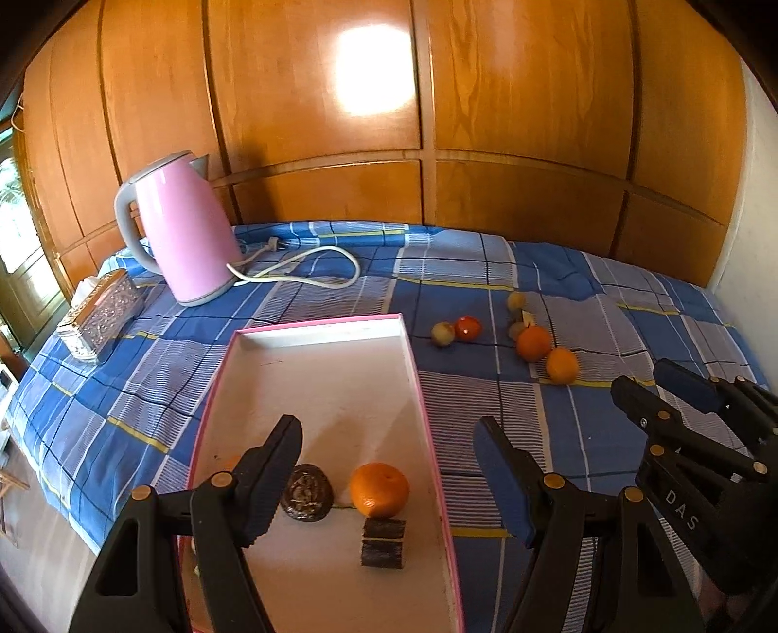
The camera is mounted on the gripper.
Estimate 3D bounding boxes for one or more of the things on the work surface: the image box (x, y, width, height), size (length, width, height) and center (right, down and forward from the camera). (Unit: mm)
red cherry tomato: [455, 316, 27, 25], [27, 18, 17], [88, 15, 319] mm

